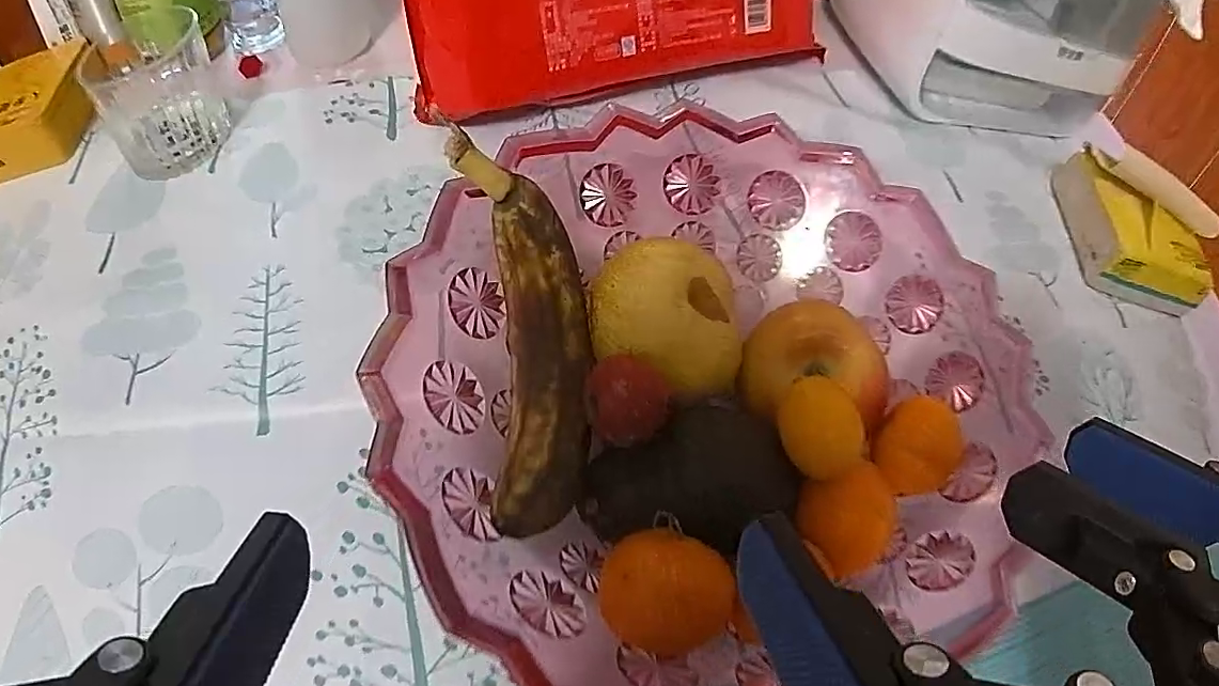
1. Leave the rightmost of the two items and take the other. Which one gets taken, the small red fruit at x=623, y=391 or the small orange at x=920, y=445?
The small red fruit.
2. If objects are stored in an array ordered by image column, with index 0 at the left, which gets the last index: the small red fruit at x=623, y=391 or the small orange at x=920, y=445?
The small orange.
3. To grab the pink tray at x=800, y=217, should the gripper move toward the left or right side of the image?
Right.
